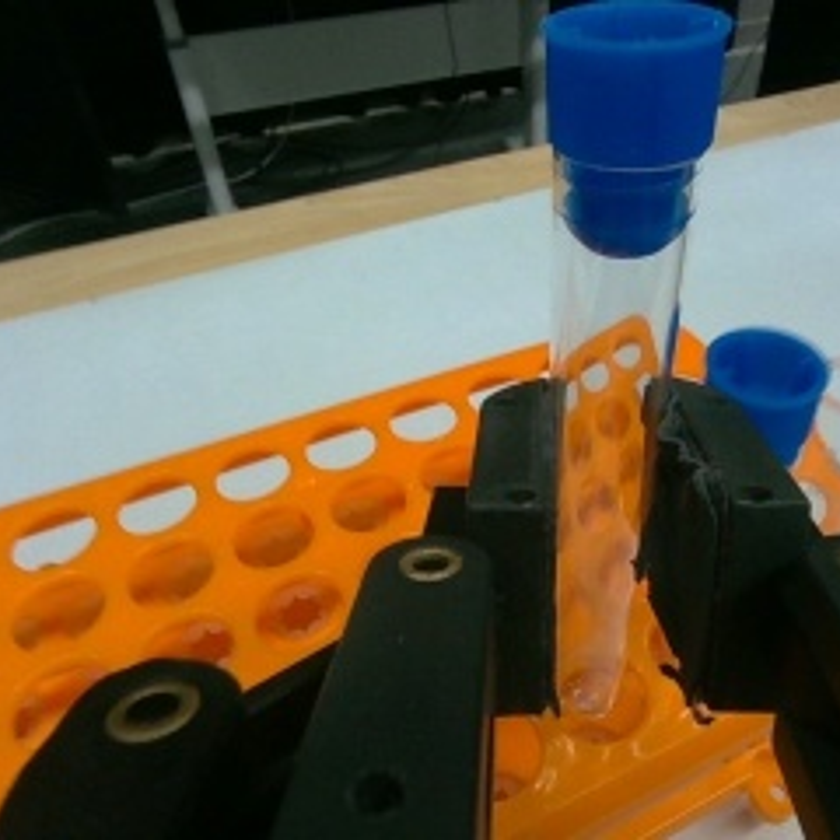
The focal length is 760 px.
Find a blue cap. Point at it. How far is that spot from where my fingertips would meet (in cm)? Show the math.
Where the fingertips would meet: pixel (596, 472), depth ≈ 11.4 cm
Blue cap: pixel (631, 50), depth ≈ 5.2 cm
Forward = object depth − fingertip depth = 5.2 − 11.4 = -6.2 cm
Right of the fingertips ≈ -0.3 cm
Down from the fingertips ≈ -3.3 cm
Total distance = √(forward² + right² + down²) = √((-6.2)² + (-0.3)² + (-3.3)²) = 7.0 cm
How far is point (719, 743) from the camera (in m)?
0.141
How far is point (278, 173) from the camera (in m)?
1.873
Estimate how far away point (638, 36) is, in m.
0.059
